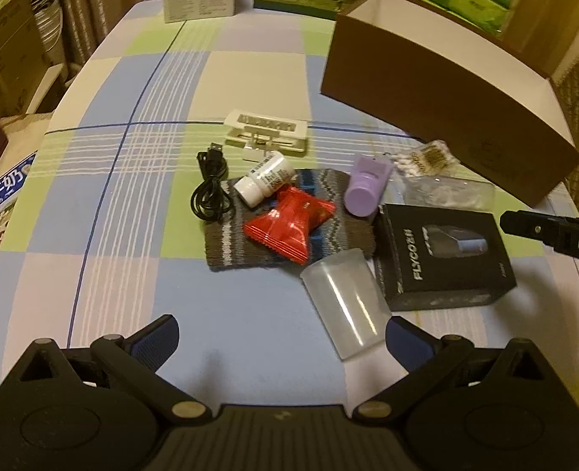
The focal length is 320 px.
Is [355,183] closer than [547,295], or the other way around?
[355,183]

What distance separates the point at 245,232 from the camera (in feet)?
0.778

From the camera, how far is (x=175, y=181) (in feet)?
0.963

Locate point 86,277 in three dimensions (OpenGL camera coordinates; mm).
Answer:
(-173, -35, -231)

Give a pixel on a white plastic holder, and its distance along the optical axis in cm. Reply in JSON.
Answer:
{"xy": [265, 135], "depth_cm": 30.0}

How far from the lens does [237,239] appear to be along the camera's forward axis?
24.5 centimetres

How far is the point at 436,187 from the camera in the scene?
10.67 inches

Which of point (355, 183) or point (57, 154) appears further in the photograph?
point (57, 154)

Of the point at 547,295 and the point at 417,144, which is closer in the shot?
the point at 547,295

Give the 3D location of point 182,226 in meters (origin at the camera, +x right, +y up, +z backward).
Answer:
(-0.093, 0.008, -0.268)

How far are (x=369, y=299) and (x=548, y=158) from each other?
0.295 m

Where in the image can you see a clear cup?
(344,307)

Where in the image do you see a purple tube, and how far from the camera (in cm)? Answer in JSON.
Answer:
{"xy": [365, 186], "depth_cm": 25.3}

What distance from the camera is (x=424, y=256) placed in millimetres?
230

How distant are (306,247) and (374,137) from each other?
20.7 centimetres

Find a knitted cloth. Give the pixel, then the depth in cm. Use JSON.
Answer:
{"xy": [231, 244], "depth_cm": 24.2}

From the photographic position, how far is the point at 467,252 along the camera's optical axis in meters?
0.238

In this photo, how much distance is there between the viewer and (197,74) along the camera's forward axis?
15.11 inches

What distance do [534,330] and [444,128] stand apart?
0.257 m

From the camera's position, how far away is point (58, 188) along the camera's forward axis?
0.892ft

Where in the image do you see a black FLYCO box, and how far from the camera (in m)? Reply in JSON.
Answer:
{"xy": [444, 256], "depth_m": 0.233}

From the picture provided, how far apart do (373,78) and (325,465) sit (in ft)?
1.237

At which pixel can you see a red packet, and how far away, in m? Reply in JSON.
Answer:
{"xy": [291, 222], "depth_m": 0.229}
